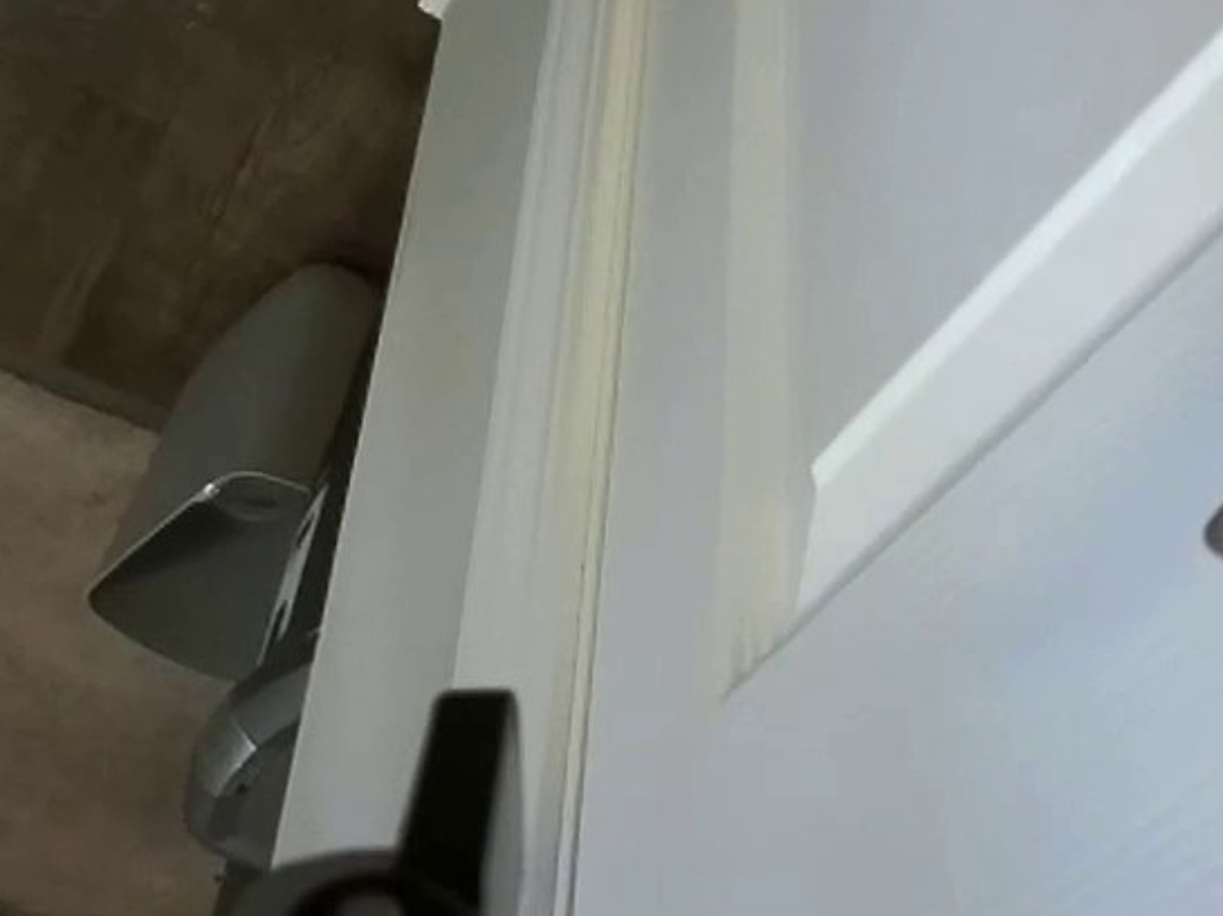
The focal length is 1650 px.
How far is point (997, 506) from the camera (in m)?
0.325
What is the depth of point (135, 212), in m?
1.382
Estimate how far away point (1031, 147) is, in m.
0.362
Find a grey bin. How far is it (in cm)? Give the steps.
Position in the image: (194, 569)
Endpoints: (162, 655), (307, 268)
Size in pixels = √((307 − 162)² + (655 − 268)²) = 413 px
Physical size ≈ 34.4 cm
Distance = focal length × physical size / size in pixels = 1650 × 34.4 / 413 = 137.4 cm
